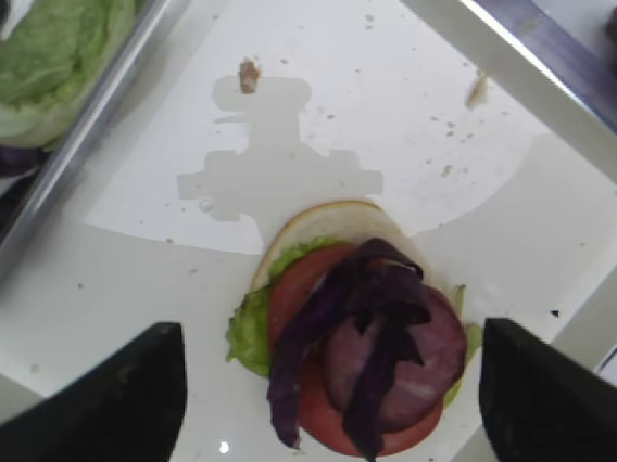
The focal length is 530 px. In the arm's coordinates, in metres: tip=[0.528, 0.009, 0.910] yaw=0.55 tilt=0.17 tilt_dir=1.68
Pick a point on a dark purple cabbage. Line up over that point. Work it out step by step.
Dark purple cabbage: at (386, 293)
Where the gripper would land: (313, 252)
Offset right in the picture ≈ 0.024 m
Offset up in the picture ≈ -0.008 m
Picture right, in the arm's axes = (cos(yaw), sin(yaw)) = (cos(0.55), sin(0.55)) = (0.853, 0.523)
Picture up, in the arm's axes = (-sin(yaw), cos(yaw)) = (-0.523, 0.853)
Move = offset right * picture right + offset up * picture up = 0.024 * (0.853, 0.523) + (-0.008) * (-0.523, 0.853) = (0.025, 0.006) m
Goal = tip + move = (0.528, 0.009) + (0.025, 0.006) = (0.553, 0.015) m
Length of the move = sqrt(0.025^2 + 0.006^2) = 0.026 m
Lined up before moving (within 0.02 m)? 0.026 >= 0.02, so no
